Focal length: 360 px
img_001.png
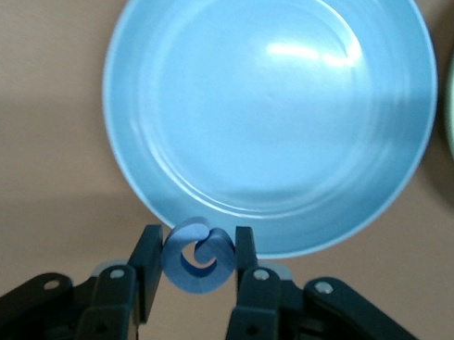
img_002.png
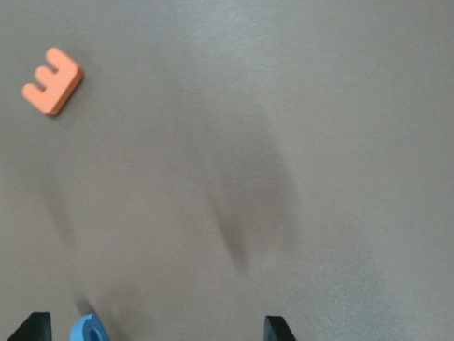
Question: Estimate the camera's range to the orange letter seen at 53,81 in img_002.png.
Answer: About 19.2 centimeters

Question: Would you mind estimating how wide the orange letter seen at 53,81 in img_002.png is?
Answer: About 2.2 centimeters

